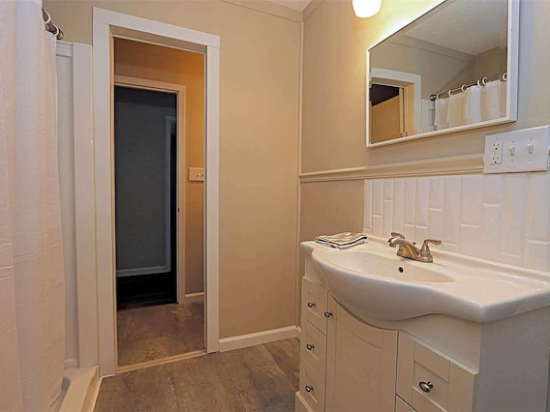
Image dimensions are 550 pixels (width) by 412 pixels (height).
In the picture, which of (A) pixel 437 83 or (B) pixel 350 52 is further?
(B) pixel 350 52

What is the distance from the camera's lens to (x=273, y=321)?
2216 mm

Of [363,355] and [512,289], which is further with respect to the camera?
[363,355]

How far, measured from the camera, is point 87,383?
158 cm

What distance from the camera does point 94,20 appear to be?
1.69m

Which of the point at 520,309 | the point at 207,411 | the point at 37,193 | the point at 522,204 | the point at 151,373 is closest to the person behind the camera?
the point at 520,309

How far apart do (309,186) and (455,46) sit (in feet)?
3.91

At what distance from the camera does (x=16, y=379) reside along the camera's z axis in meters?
0.95

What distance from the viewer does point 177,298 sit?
2.95m

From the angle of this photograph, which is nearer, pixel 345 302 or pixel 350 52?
pixel 345 302

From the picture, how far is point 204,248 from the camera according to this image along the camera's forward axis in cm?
203

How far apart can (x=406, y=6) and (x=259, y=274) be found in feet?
5.68

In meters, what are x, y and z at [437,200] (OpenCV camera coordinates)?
(0.62, -0.02, 1.14)

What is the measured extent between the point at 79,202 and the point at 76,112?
48cm

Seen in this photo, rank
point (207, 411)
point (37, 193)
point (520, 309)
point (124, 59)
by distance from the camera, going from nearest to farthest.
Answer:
point (520, 309) < point (37, 193) < point (207, 411) < point (124, 59)

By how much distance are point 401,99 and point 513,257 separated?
79 cm

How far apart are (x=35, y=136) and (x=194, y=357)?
1.53 meters

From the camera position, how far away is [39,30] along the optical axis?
1.20 metres

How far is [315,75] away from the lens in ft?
6.68

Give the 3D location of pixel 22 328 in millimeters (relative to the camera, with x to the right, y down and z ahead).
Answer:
(-853, 415, 1071)

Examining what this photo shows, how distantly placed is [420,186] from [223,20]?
1626 millimetres

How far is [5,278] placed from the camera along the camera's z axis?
2.94 feet

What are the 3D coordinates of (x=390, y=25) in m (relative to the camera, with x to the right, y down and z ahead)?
(0.53, -0.83, 1.39)
